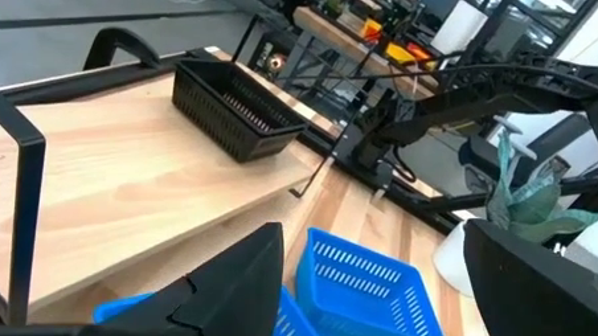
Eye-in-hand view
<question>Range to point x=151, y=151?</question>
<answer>Approx. 46.1 centimeters.</answer>
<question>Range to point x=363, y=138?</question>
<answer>Approx. 78.1 centimeters.</answer>
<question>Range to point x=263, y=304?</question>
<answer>Approx. 8.7 centimeters.</answer>
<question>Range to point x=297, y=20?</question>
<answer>Approx. 198.7 centimeters.</answer>
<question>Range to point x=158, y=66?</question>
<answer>Approx. 68.6 centimeters.</answer>
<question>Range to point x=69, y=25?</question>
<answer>Approx. 243.6 centimeters.</answer>
